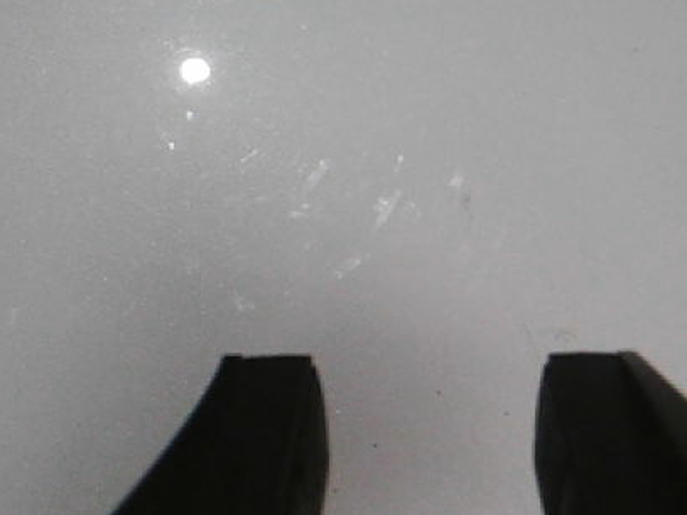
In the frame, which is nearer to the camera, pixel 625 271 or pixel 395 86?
pixel 625 271

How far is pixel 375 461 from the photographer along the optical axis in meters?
0.289

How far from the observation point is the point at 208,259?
31.3 cm

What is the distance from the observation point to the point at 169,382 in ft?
0.979

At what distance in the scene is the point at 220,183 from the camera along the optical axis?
32.3 cm

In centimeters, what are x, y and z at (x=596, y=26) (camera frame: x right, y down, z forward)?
(11.0, -10.0, 34.8)

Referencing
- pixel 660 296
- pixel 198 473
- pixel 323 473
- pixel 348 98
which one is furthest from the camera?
pixel 348 98

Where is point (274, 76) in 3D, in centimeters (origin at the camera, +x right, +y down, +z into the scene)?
(-2.8, -7.4, 33.9)

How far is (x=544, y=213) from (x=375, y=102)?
3.22 inches

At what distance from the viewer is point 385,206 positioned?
12.59 inches

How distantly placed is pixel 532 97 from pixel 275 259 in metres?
0.125

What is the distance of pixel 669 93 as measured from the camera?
336mm

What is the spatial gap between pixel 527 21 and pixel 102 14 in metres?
0.179

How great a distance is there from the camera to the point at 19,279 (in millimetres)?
311

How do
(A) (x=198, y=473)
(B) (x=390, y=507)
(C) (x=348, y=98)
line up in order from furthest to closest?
(C) (x=348, y=98) → (B) (x=390, y=507) → (A) (x=198, y=473)

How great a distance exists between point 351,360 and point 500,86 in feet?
0.424

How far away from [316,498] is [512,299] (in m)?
0.212

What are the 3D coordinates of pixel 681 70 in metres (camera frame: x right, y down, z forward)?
(0.144, -0.079, 0.340)

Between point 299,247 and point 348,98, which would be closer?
point 299,247

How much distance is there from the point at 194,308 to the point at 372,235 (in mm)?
70

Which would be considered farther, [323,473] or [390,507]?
[390,507]

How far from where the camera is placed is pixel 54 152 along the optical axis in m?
0.328

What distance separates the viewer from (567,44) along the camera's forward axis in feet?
1.131
